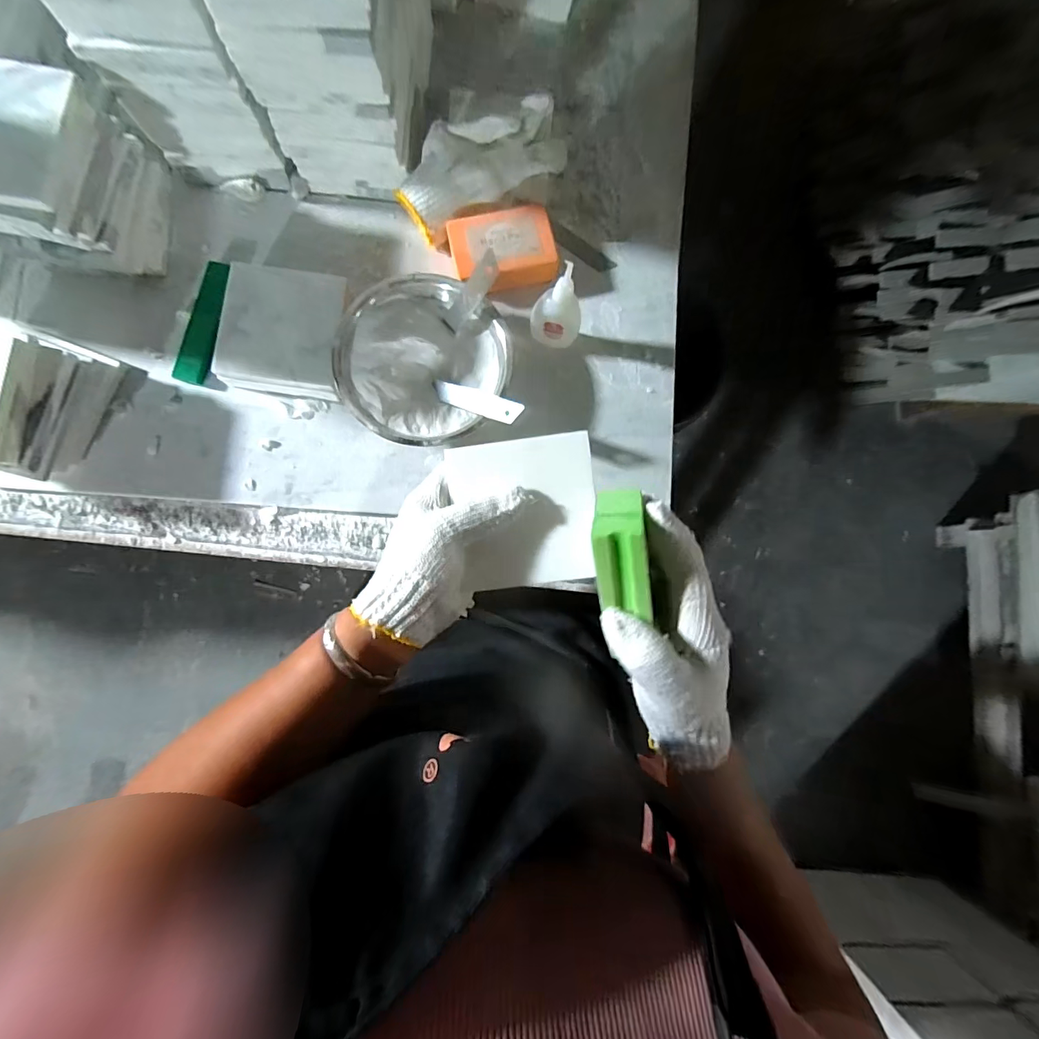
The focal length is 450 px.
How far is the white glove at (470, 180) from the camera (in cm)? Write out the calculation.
Edge pixels: (395, 197), (553, 99)
Actual size ≈ 17.3 cm
Apparent size = sqrt((553 - 395)^2 + (197 - 99)^2) = 186 px
Depth = focal length * actual size / apparent size = 450 * 17.3 / 186 = 41.9 cm
